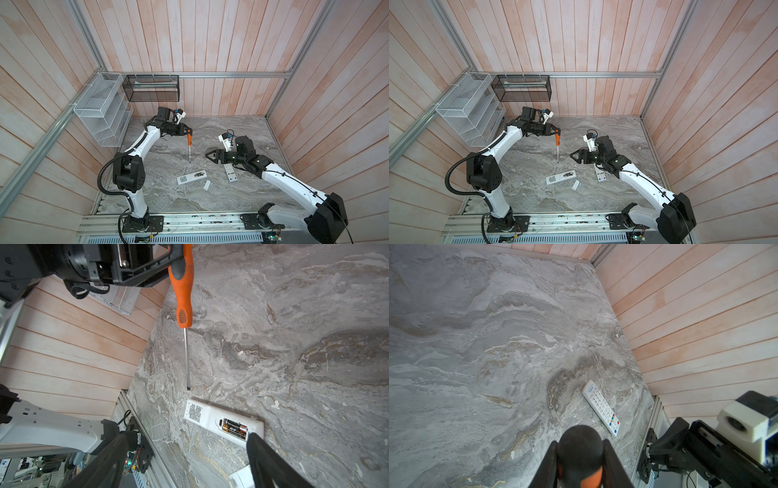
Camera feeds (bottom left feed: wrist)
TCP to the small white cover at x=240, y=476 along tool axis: 6.9 centimetres.
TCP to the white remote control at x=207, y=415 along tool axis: 15.7 centimetres.
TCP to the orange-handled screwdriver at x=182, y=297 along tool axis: 12.6 centimetres.
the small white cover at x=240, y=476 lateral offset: 9.9 centimetres right.
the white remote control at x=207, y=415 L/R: Right.
